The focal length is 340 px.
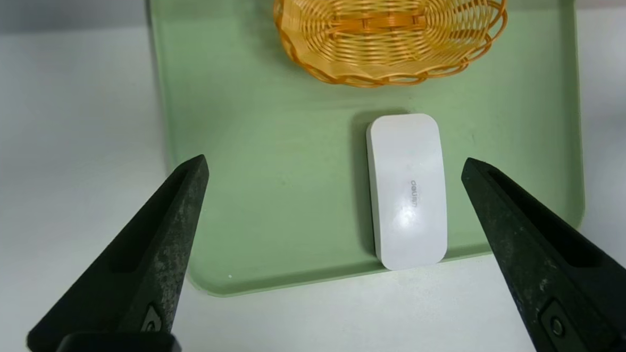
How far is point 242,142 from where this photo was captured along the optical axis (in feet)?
0.943

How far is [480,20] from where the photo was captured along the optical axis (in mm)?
281

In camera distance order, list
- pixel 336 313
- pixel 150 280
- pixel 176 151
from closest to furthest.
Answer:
pixel 150 280 < pixel 176 151 < pixel 336 313

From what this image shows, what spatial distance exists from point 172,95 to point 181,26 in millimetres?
56

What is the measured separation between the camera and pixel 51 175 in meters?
0.263

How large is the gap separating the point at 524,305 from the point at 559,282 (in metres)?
0.018

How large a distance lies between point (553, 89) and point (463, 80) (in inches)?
3.93

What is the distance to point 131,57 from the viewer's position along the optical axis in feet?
0.889

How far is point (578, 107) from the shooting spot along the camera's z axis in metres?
0.347

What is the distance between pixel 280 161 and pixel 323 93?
2.76 inches

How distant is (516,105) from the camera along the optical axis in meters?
0.334

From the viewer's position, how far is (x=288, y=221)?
296 mm

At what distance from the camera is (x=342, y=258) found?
0.306 metres

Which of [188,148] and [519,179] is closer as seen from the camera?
[188,148]

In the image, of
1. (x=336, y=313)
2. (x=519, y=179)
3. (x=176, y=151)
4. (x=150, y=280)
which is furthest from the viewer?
(x=519, y=179)

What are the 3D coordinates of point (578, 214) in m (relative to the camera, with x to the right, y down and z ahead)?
(0.271, 0.039, 0.350)

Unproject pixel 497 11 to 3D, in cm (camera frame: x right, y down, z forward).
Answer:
(14.8, -13.2, 27.5)

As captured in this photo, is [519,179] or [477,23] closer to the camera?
[477,23]

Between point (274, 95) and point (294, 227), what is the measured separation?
0.114 metres

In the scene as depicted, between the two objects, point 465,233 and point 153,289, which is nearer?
point 153,289

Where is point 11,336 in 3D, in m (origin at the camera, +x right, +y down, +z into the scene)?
(-0.234, 0.125, 0.261)

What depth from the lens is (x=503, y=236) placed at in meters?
0.098

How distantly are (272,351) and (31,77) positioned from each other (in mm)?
295
